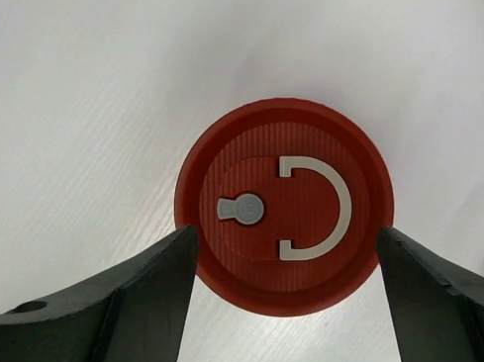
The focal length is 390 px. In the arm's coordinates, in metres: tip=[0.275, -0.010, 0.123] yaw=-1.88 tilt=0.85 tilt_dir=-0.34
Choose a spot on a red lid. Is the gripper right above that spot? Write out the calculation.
Red lid: pixel (284, 206)
Spot straight below the gripper: (287, 222)
Error right in the picture: about -0.002 m
Error up in the picture: about 0.009 m
Picture right, in the arm's axes = (cos(yaw), sin(yaw)) = (cos(-1.88), sin(-1.88)) = (-0.304, -0.953)
Picture up, in the arm's axes = (-sin(yaw), cos(yaw)) = (0.953, -0.304)
Move = error right * picture right + error up * picture up = -0.002 * (-0.304, -0.953) + 0.009 * (0.953, -0.304) = (0.009, -0.001) m
Goal = tip + move = (0.275, -0.010) + (0.009, -0.001) = (0.284, -0.011) m
Length of the move = sqrt(0.009^2 + (-0.001)^2) = 0.009 m
Lined up (within 0.02 m)? 0.009 < 0.02, so yes
